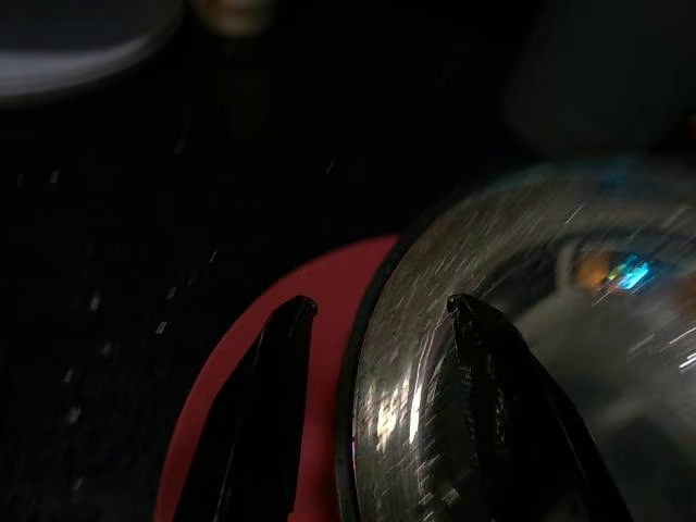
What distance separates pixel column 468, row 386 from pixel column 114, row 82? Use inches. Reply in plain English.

The real-world distance between pixel column 468, row 386 and pixel column 114, row 82 is approximately 12 in.

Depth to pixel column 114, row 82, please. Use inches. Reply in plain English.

Looking through the camera, pixel column 114, row 82 is about 11 in away.

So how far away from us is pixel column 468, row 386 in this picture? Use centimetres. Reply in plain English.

The camera is separated from pixel column 468, row 386 by 9 cm.

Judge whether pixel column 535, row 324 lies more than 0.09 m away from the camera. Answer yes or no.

Yes.

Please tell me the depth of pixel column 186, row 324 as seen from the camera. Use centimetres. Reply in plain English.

From where the picture was taken, pixel column 186, row 324 is about 19 cm away.

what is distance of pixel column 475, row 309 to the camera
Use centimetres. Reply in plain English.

The distance from the camera to pixel column 475, row 309 is 10 cm.

